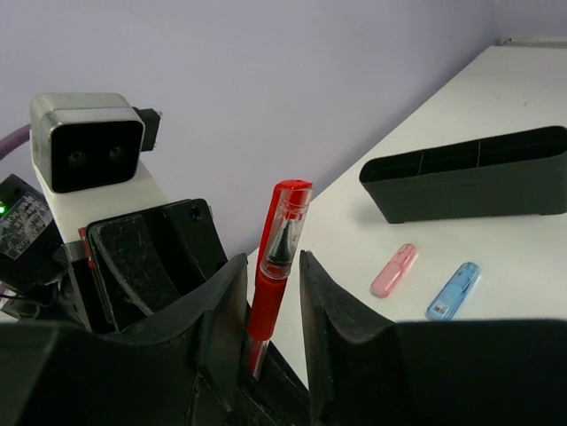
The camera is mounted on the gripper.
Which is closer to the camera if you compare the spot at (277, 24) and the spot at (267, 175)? the spot at (277, 24)
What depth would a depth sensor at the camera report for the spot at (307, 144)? 668mm
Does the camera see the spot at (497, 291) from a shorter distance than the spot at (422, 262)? yes
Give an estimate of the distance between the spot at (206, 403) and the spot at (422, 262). 446mm
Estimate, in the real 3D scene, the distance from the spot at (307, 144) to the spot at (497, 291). 404mm
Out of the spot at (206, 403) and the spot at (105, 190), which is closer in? the spot at (206, 403)
